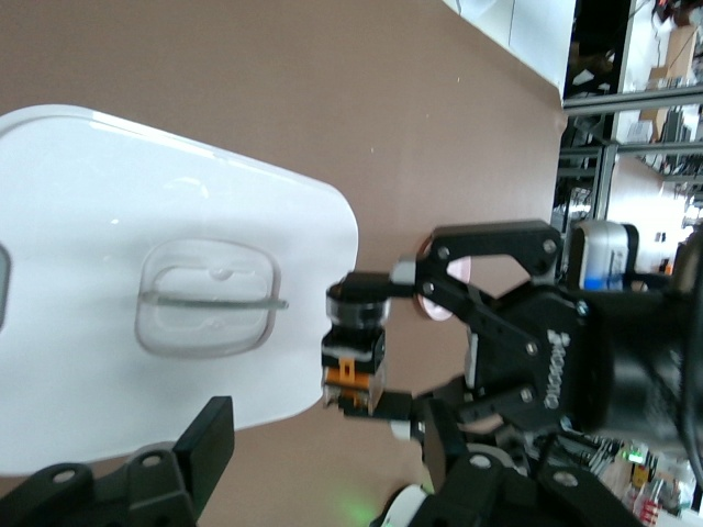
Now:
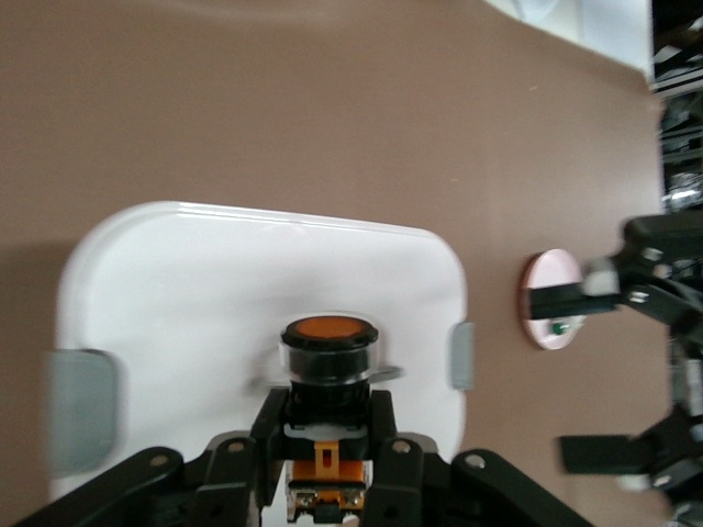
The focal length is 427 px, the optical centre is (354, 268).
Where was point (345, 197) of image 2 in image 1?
[265, 145]
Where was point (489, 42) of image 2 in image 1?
[426, 26]
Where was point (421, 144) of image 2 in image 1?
[346, 109]
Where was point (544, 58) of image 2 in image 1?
[474, 54]
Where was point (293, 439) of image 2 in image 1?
moved
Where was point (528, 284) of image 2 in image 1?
hidden
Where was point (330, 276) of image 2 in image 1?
[234, 210]
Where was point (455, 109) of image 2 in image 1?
[384, 83]
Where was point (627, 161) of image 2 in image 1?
[530, 165]
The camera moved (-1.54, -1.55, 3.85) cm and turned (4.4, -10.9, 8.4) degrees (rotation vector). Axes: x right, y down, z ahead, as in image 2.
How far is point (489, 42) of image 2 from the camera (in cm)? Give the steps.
Match in image 1: (426, 26)
Lens distortion: small
Corrected for the turn = (426, 26) rotated by (-4.4, 10.9, -8.4) degrees = (473, 45)
Shift in x = 473 - 489 = -16 px
Pixels from centre = 473 - 354 = 119 px
Depth = (focal length * move right - pixels from centre * move ahead) / shift = (427 * (-1.54) - 119 * 3.85) / (-16) = (-657.58 - 458.15) / (-16) = -1115.73 / (-16) = 69.7 cm
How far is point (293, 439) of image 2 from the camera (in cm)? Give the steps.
Match in image 1: it moved, so can't triangulate
Estimated depth: about 13.4 cm
